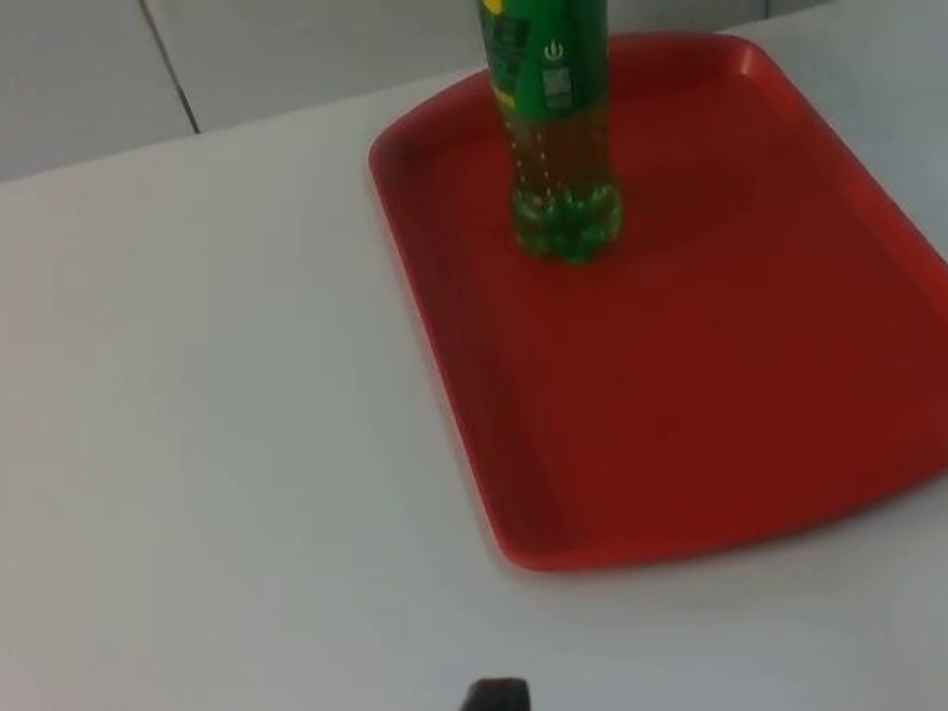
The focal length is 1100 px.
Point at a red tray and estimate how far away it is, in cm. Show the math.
Position in the image: (774, 359)
Edges: (441, 370), (901, 213)
Size in the image = √((901 − 441)² + (370 − 213)²) = 486 px
True size ≈ 25.6 cm
Depth = focal length × true size / size in the image = 1100 × 25.6 / 486 = 57.9 cm
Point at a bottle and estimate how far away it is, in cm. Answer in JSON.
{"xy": [546, 45], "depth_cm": 49.0}
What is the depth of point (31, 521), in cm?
52.1
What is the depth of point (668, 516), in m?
0.485
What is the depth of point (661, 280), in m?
0.582
